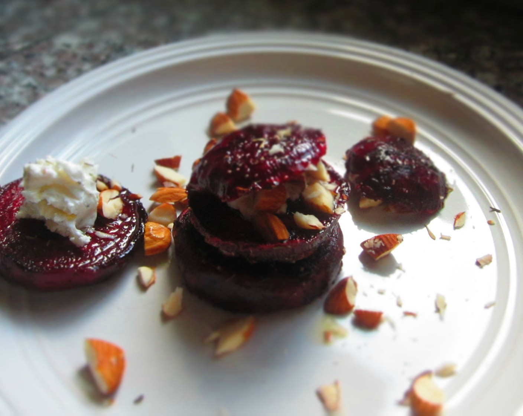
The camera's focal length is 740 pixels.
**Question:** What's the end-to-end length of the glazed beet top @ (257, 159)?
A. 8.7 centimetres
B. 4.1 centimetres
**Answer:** B

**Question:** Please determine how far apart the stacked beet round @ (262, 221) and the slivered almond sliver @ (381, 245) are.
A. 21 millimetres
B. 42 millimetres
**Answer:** B

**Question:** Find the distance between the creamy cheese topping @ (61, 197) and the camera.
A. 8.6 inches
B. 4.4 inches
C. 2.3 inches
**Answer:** A

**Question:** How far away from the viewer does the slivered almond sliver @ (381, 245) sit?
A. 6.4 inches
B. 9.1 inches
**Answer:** B

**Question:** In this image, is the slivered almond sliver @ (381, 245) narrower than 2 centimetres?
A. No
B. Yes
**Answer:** B

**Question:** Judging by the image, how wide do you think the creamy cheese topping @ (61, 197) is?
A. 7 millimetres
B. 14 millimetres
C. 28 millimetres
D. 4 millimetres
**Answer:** C

